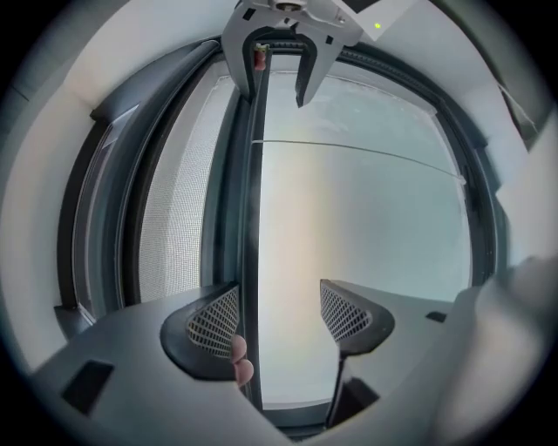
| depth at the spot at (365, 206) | 7.2 inches |
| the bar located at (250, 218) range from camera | 4.6 inches |
